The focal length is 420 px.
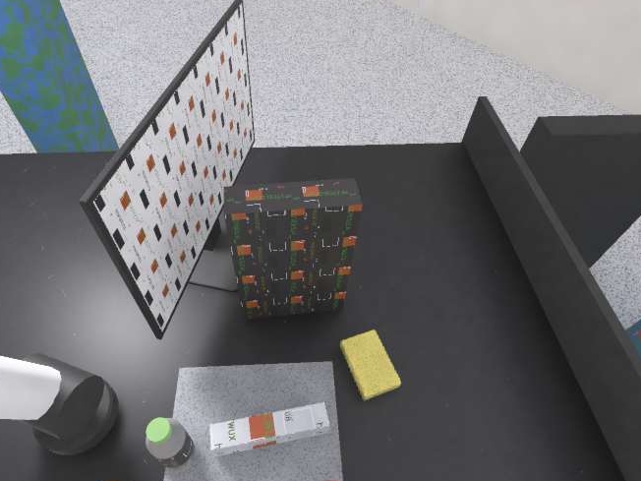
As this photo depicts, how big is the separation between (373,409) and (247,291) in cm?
29.3

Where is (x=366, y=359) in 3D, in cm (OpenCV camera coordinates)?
(8.0, 20.9, 74.4)

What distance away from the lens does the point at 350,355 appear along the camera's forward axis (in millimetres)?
747

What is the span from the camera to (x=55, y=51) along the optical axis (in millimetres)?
1541

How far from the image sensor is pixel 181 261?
711 mm

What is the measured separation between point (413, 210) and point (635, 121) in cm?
101.2

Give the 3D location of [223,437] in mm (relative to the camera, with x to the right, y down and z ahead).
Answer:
(-146, 295, 634)

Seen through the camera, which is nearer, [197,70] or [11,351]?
[197,70]

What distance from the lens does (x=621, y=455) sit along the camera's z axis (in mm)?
675

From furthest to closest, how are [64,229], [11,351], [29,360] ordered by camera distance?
[64,229] → [11,351] → [29,360]

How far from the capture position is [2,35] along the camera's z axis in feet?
4.491

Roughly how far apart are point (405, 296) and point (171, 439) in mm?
496

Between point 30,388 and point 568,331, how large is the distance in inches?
33.66

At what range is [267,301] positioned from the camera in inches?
30.24

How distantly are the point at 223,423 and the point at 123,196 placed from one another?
37.3cm

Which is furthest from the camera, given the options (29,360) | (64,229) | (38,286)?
(64,229)

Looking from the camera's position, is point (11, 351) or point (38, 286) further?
point (38, 286)

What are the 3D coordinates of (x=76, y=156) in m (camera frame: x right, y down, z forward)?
(-0.618, -0.211, 1.063)

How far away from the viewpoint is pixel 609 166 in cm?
152.3

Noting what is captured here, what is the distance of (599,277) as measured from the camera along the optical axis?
6.717 feet

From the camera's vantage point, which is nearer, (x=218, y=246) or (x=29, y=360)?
(x=29, y=360)

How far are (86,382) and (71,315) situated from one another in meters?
0.255

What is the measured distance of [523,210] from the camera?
0.910 meters
